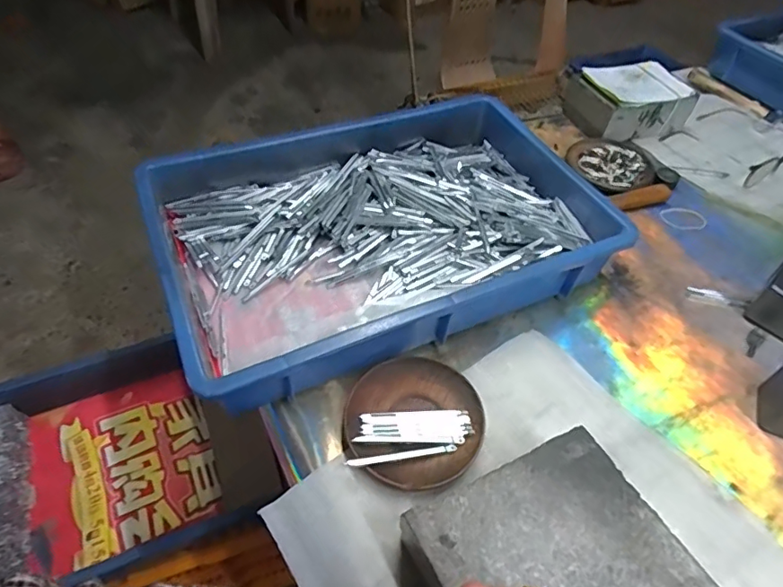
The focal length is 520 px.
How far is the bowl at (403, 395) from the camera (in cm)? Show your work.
Edge pixels: (341, 423), (485, 423)
Actual span: about 12.2 cm
Span in the image = 485 - 341 = 144 px
Distance from the camera = focal length * actual span / span in the image = 520 * 12.2 / 144 = 44.1 cm
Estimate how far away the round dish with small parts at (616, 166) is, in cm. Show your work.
Edge pixels: (565, 159), (656, 176)
Actual span: about 12.2 cm
Span in the image = sqrt((656 - 565)^2 + (176 - 159)^2) = 93 px
Distance from the camera = focal length * actual span / span in the image = 520 * 12.2 / 93 = 68.2 cm
